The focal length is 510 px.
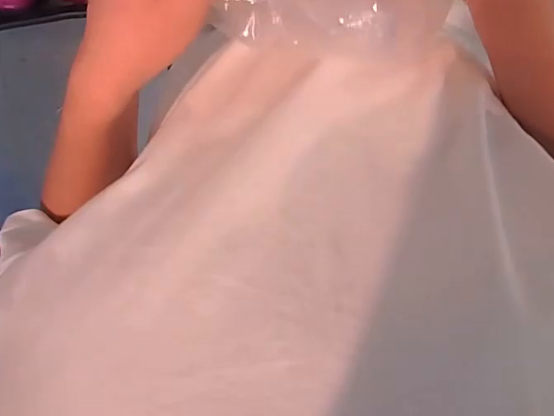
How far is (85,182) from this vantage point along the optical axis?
0.330 m

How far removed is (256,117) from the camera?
288 mm

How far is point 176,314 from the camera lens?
8.21 inches

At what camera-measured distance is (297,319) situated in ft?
0.670

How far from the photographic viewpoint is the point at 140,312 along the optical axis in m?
0.214

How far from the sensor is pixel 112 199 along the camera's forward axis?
280mm
